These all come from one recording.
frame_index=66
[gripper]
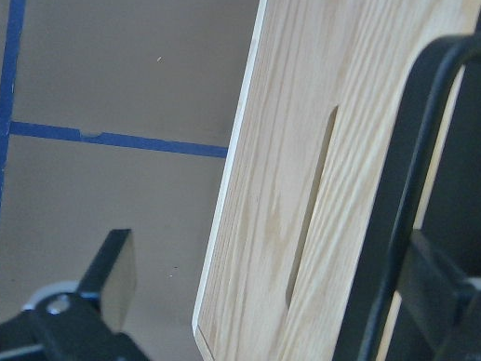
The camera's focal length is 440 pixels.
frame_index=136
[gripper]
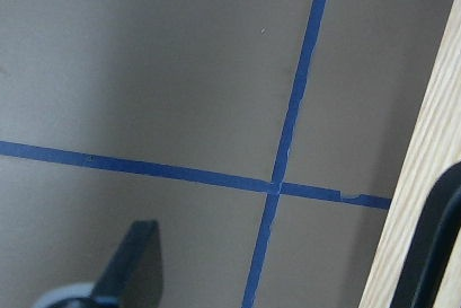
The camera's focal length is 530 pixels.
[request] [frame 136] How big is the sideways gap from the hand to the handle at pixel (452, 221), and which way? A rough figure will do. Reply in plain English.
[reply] Measured sideways from the fingers, the position of the handle at pixel (452, 221) is 0.04 m right.
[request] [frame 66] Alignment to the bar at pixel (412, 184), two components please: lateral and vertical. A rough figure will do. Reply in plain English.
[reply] In the wrist camera view, aligning the jaws with the bar at pixel (412, 184) takes a move of 0.04 m right and 0.03 m up.
